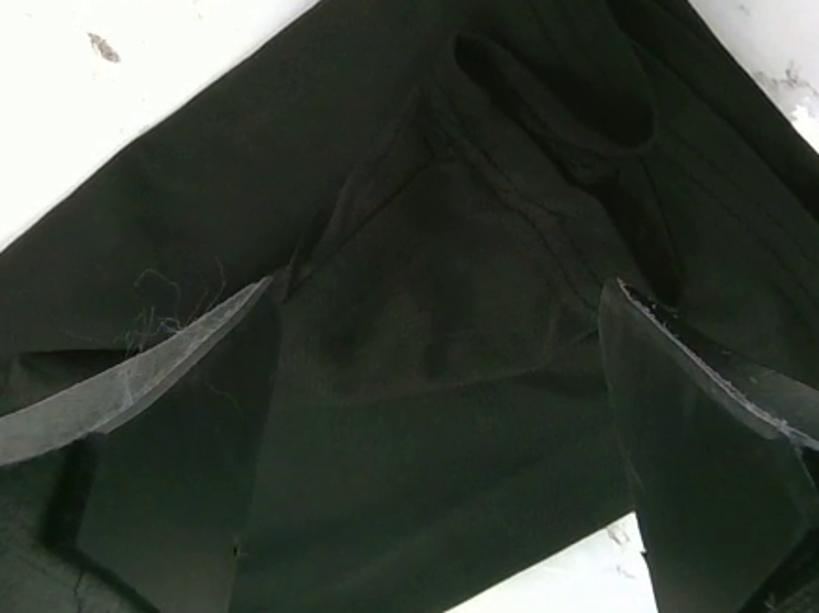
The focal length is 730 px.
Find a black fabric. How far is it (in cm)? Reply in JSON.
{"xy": [507, 124], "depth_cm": 16.9}
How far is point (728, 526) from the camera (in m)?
0.083
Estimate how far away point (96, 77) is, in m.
0.229
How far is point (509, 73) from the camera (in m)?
0.167
